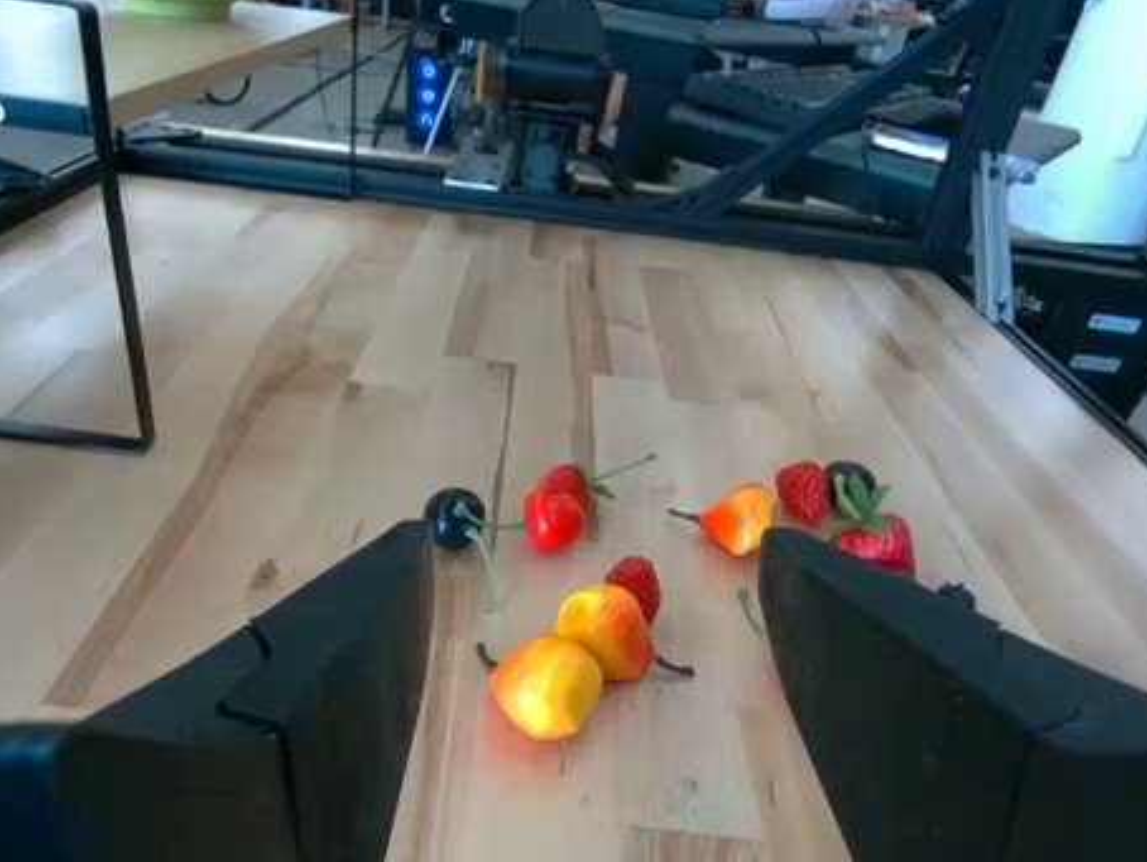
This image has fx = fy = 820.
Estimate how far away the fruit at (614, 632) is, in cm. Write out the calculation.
Real size: about 3.8 cm
Opposite edges: (572, 592), (650, 667)
Apparent size = sqrt((650 - 572)^2 + (667 - 592)^2) = 108 px
Distance = focal length * real size / apparent size = 820 * 3.8 / 108 = 28.9 cm
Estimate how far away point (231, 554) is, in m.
0.310
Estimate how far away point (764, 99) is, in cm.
90.1
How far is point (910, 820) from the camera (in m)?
0.072
